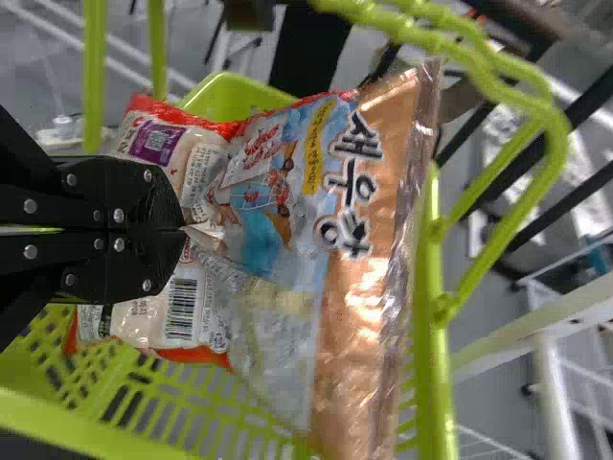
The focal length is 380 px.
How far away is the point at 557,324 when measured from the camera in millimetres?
211

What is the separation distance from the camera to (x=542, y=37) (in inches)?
34.35

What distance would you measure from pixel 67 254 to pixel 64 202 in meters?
0.015

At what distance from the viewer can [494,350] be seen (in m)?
0.247

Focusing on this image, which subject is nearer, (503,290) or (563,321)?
(563,321)

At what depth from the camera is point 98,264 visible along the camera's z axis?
11.9 cm

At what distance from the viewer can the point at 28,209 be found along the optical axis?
93mm

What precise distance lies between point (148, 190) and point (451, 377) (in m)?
0.244

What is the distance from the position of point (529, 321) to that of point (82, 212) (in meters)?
0.243

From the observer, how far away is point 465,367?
0.265 m

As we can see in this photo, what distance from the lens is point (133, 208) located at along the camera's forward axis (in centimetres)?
13.9

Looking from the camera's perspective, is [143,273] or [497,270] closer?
[143,273]

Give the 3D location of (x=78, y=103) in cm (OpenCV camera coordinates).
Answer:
(-90.8, -48.5, 146.0)

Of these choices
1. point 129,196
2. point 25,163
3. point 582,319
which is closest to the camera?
point 25,163

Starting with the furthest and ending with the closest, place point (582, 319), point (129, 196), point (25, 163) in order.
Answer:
point (582, 319) > point (129, 196) > point (25, 163)

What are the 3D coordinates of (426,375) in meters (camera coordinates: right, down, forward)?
(0.069, 0.088, 0.223)

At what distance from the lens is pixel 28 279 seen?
0.335 ft

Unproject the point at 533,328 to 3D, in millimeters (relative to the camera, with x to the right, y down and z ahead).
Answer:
(133, 60, 224)

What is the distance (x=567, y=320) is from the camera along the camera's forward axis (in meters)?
0.208

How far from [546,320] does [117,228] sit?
0.229 m

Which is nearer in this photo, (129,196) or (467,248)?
(129,196)

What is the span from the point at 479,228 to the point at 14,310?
6.672 ft
